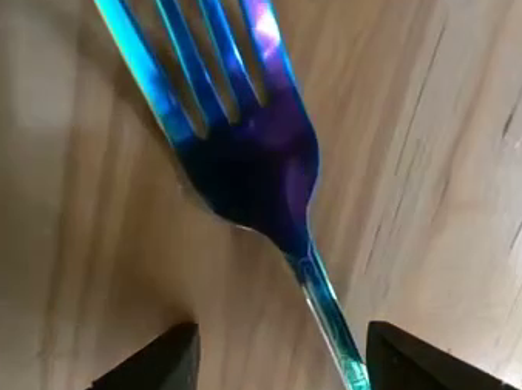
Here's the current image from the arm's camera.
What is the separation between the fingertips and the slim iridescent-blue metal fork at [246, 148] in millimetres? Answer in JSON.
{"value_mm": 46}
